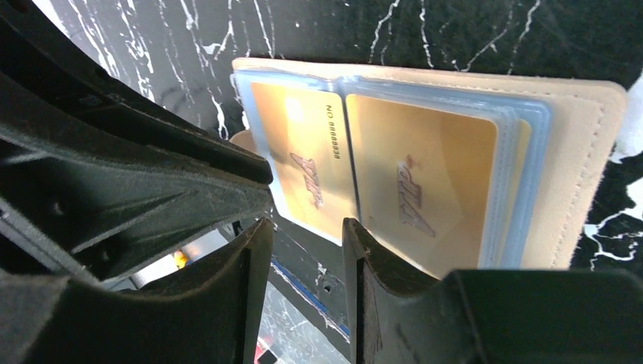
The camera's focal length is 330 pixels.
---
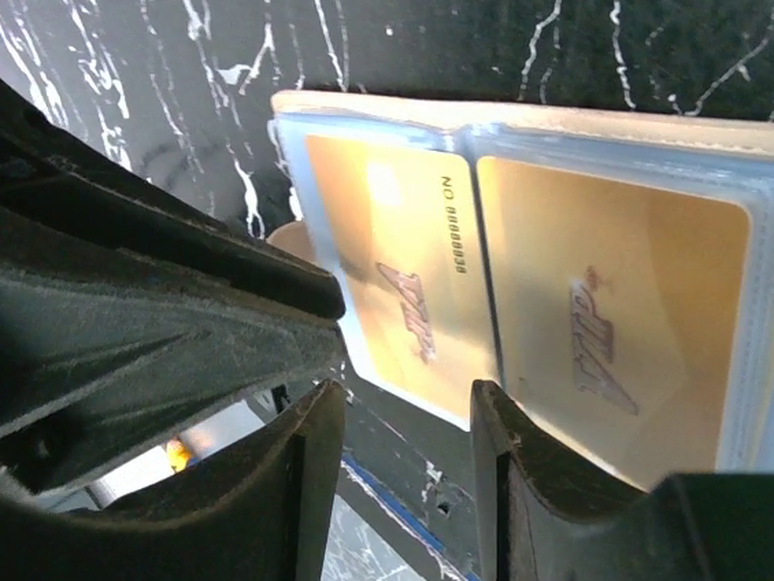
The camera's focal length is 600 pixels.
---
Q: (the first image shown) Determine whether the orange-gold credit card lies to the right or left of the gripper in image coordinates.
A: right
